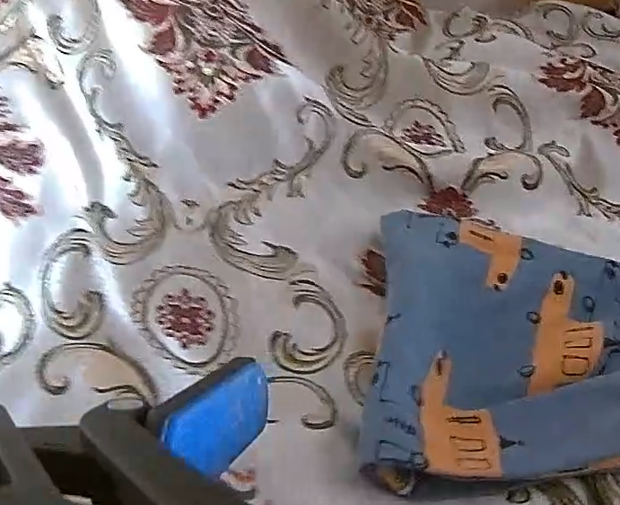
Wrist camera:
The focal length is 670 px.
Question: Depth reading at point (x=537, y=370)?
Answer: 334 millimeters

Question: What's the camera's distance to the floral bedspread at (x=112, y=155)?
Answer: 469 millimeters

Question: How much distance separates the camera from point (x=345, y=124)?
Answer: 511 millimeters

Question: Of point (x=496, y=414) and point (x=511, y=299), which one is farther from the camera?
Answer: point (x=511, y=299)

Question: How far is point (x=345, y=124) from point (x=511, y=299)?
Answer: 211 millimeters

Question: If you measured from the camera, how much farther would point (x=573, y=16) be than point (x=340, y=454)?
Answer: 377 millimeters

